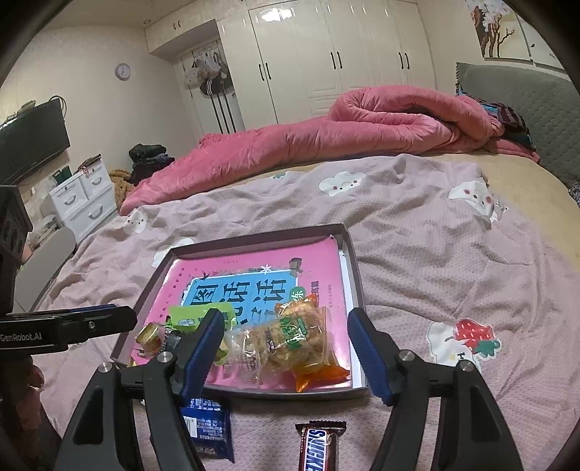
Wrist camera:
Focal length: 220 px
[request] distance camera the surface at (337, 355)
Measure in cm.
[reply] 19.3 centimetres
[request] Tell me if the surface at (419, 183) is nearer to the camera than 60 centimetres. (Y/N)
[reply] Y
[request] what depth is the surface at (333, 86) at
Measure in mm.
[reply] 1906 millimetres
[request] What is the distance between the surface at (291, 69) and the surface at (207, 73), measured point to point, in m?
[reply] 1.350 metres
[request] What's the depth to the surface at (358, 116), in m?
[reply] 0.743 metres
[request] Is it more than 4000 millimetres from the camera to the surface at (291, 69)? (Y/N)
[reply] N
